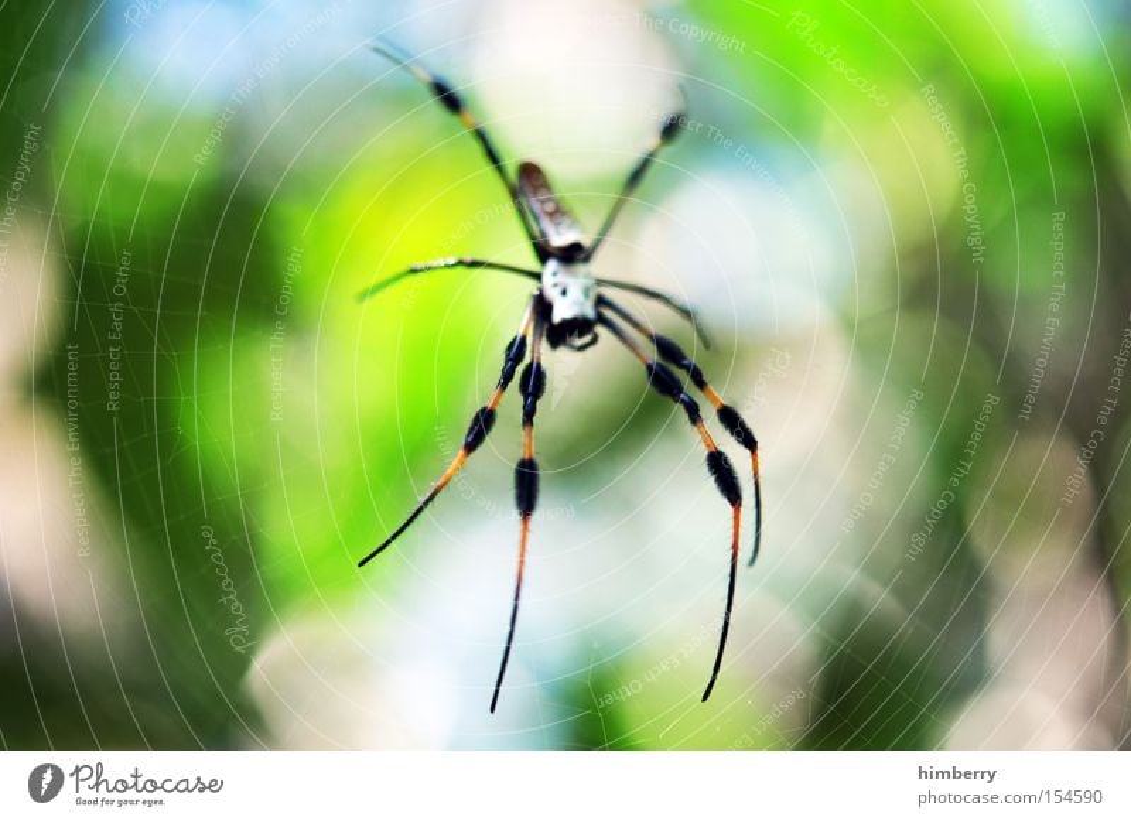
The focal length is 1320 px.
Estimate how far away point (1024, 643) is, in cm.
19.6
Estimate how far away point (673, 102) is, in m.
0.184
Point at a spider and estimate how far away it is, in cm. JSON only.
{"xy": [573, 331], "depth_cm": 18.2}
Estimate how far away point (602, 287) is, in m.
0.182
